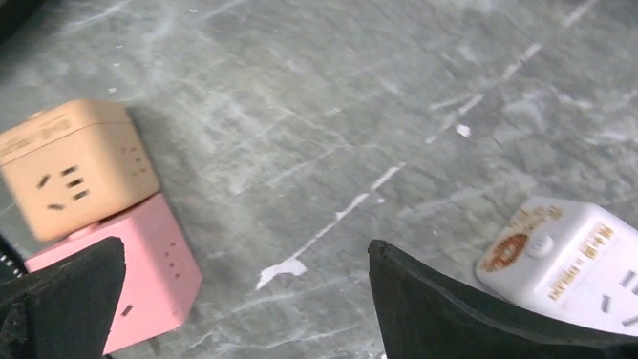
Verify: width of the beige cube socket seen at (x=72, y=159) > 1 inch? Yes or no?
Answer: Yes
What's the distance from my viewpoint to the pink cube socket seen at (x=164, y=278)?
Answer: The estimated depth of the pink cube socket seen at (x=164, y=278) from the camera is 7.7 inches.
What's the z-distance of the beige cube socket seen at (x=72, y=159) from the camera?
Answer: The beige cube socket seen at (x=72, y=159) has a depth from the camera of 7.8 inches.
